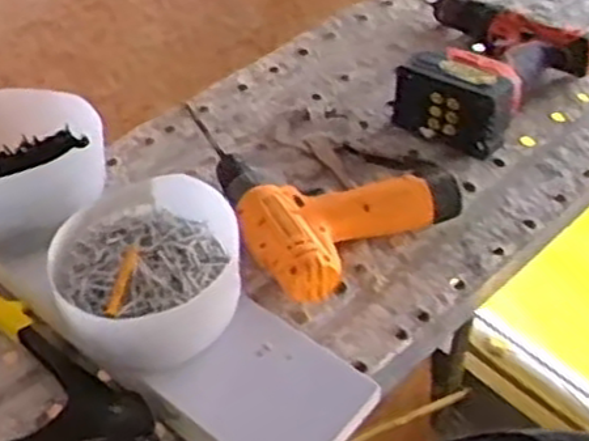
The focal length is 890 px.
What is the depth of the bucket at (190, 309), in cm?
73.7
